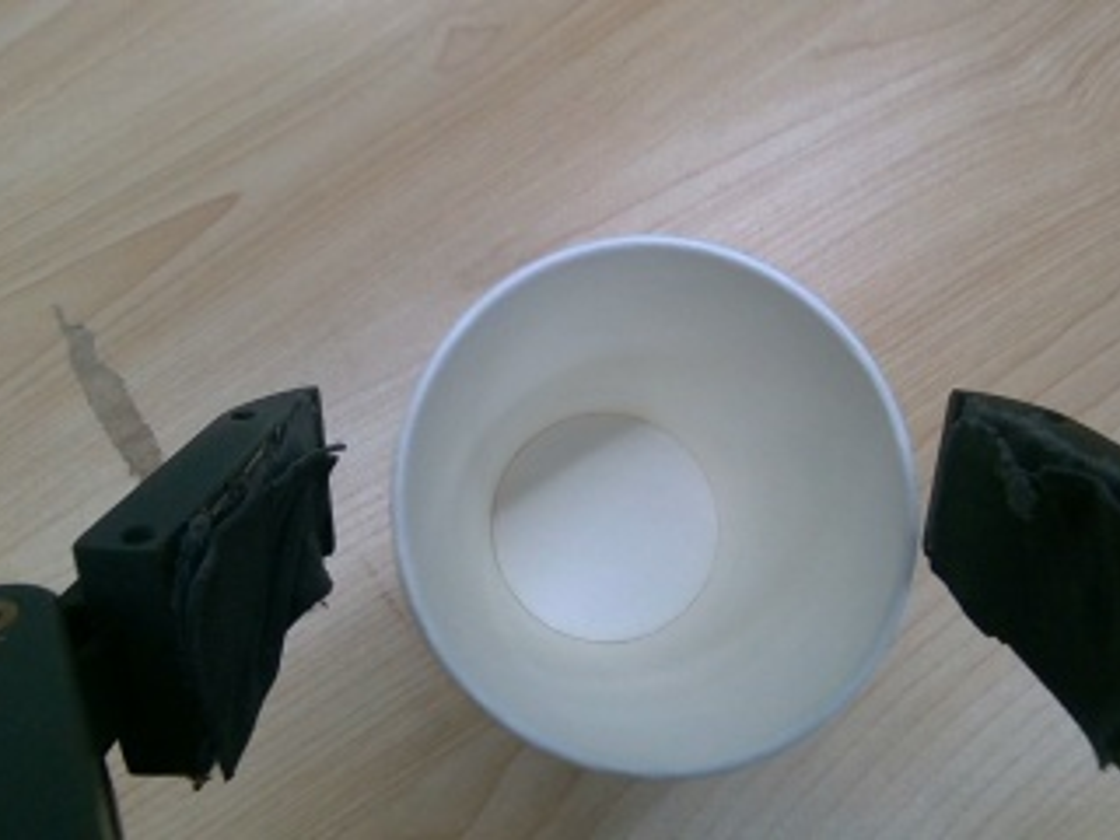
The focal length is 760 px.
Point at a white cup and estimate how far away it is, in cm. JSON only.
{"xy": [659, 537], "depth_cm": 17.8}
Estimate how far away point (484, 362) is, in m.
0.12
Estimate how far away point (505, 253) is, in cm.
19.4
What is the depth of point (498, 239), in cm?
19.5
